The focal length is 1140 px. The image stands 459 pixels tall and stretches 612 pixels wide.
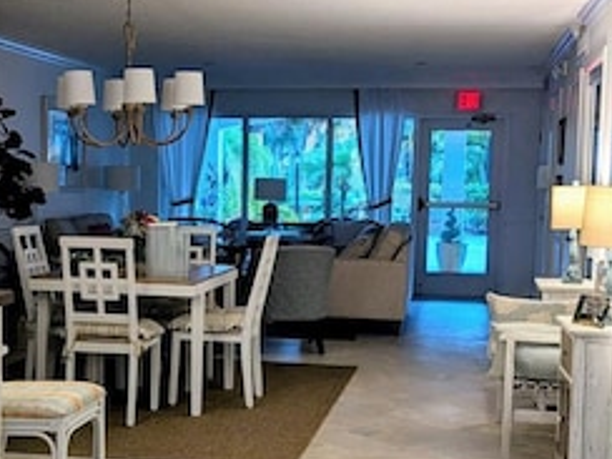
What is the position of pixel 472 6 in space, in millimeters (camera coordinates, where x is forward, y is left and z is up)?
(6998, -987, 1324)

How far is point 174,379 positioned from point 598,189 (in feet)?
8.55

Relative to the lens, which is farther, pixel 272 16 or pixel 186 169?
pixel 186 169

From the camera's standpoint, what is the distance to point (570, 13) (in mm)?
7278

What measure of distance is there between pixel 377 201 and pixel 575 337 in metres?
8.29

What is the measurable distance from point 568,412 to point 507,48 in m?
5.42

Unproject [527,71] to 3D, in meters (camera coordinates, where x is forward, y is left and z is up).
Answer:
(11.54, -2.17, 1.54)

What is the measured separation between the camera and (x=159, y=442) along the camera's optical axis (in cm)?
538

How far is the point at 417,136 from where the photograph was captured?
12.6 m

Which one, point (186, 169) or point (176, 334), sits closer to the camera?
point (176, 334)

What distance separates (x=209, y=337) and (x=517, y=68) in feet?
19.8

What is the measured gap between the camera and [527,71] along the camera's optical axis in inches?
454

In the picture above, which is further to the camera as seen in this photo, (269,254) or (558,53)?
(558,53)

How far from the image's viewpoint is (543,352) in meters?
5.23

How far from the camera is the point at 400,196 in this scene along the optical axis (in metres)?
12.6

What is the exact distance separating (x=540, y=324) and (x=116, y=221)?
7.43 metres

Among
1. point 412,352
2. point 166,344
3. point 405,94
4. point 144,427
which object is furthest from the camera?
point 405,94

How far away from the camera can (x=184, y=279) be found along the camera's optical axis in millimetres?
6123

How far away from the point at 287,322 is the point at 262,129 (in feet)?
15.9

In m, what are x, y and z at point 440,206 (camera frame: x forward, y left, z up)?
(12.59, -1.45, 0.24)

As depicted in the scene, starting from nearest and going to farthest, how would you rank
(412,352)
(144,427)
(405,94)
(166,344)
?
(144,427) < (166,344) < (412,352) < (405,94)

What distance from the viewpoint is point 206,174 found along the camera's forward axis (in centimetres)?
1312

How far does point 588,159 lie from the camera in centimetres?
695
